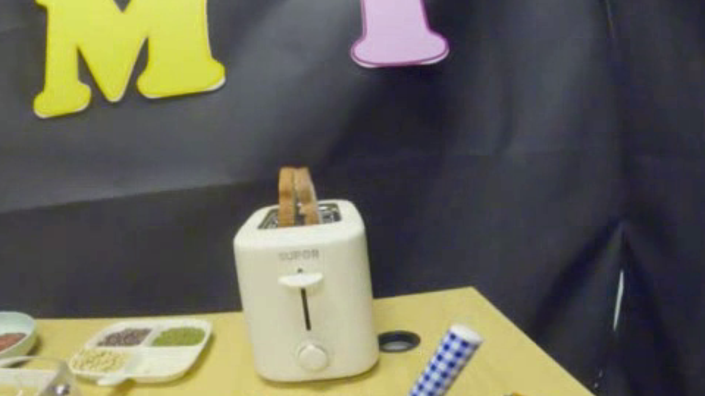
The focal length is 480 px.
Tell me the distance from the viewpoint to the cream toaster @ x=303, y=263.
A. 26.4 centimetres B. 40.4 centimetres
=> B
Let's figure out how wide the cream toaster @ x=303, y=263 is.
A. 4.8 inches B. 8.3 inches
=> A
